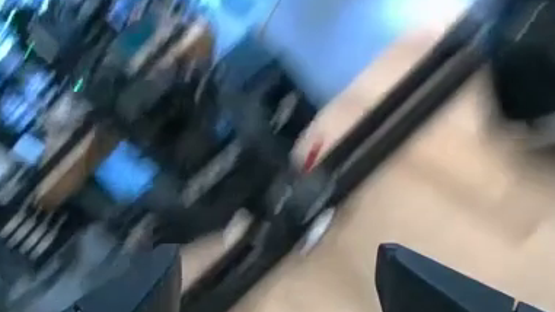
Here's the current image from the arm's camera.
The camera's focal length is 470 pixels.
Give the range difference of the surface at (329, 295) relative to the surface at (523, 289).
=> Approximately 0.118 meters.
